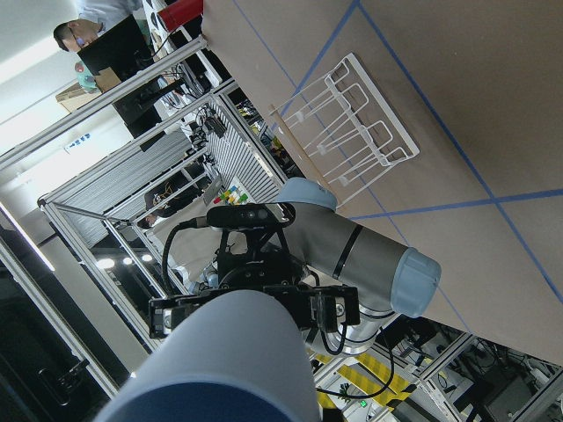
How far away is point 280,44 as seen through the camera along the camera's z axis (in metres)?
0.963

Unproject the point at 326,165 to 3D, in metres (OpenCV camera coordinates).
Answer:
(0.134, -0.131, 1.209)

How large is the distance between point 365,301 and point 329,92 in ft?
1.772

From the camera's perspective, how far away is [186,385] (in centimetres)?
15.4

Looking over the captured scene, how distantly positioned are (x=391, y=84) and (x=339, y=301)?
1.701 ft

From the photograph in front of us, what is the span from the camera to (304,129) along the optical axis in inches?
46.20

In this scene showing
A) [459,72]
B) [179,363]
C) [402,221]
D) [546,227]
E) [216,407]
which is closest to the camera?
[179,363]

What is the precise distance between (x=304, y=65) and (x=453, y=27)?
44.8cm

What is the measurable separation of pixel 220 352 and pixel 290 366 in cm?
2.6

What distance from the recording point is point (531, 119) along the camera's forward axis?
0.515 metres

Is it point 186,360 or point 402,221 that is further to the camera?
point 402,221

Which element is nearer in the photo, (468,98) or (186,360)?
(186,360)

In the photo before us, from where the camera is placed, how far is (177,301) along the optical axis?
0.984 ft

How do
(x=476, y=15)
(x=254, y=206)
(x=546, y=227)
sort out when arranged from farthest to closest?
1. (x=546, y=227)
2. (x=476, y=15)
3. (x=254, y=206)

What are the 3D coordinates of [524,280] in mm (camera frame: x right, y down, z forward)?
(447, 130, 745)

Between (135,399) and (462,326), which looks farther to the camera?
(462,326)

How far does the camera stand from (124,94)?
133.9 cm

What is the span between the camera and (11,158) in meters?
1.256

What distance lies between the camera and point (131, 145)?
200.0 cm

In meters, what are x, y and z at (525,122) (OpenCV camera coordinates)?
(0.317, -0.113, 0.526)

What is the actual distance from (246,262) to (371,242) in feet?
0.591

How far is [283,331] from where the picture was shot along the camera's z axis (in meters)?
0.159

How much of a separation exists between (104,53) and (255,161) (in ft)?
2.974
